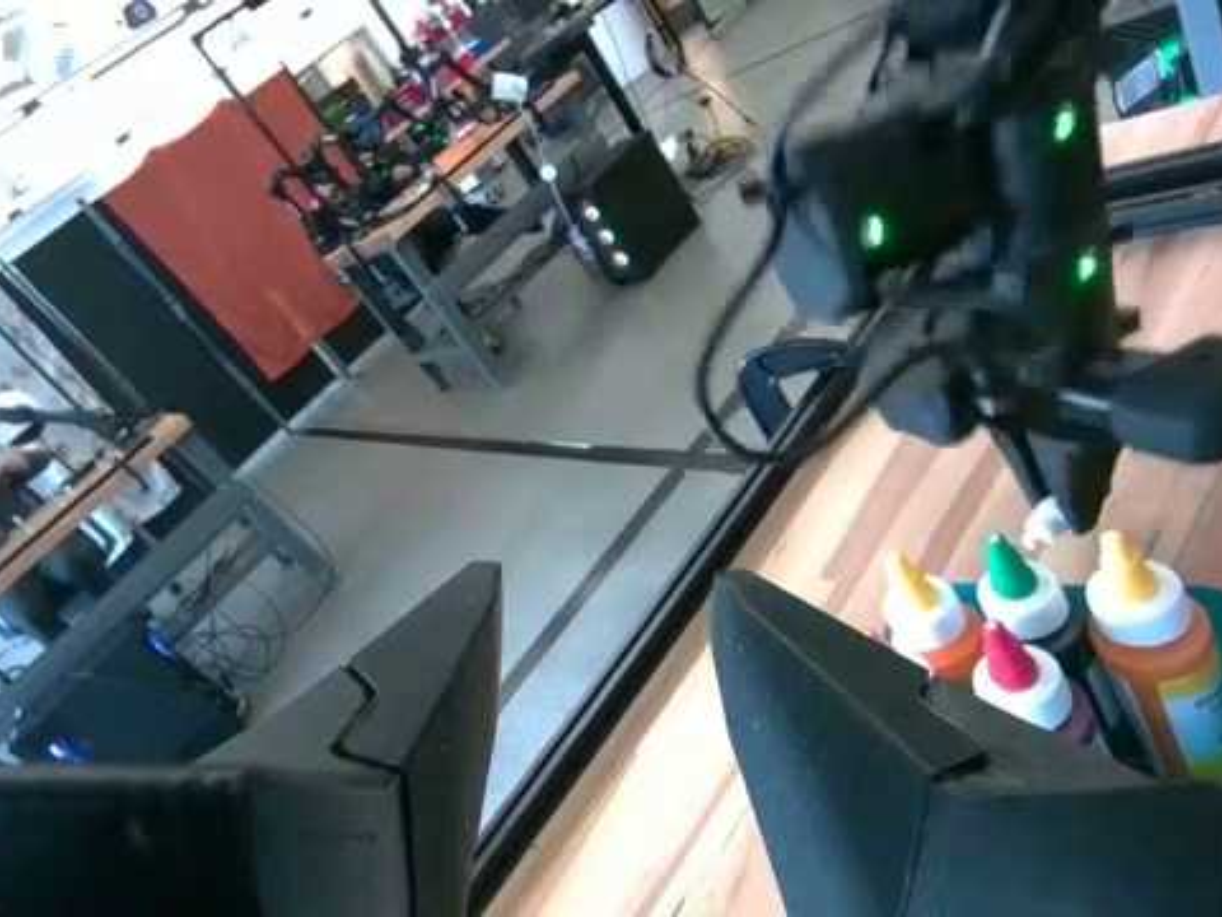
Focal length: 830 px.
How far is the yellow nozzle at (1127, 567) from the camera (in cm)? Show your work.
Physical span ≈ 2.6 cm
Opposite edges: (1105, 532), (1147, 599)
Span in the image = √((1147 - 1105)² + (599 - 532)²) = 79 px
Distance from the camera = focal length × physical span / span in the image = 830 × 2.6 / 79 = 27.3 cm
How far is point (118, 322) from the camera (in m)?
4.23
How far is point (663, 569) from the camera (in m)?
2.04
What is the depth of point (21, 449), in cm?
294.5
